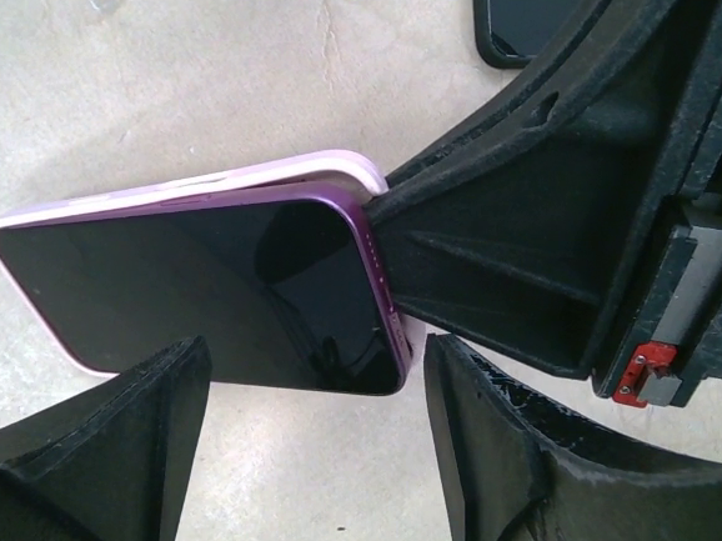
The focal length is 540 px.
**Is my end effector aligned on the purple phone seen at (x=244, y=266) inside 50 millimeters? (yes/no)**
yes

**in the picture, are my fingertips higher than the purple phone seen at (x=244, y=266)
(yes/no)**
no

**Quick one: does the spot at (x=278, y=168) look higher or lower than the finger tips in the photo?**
higher

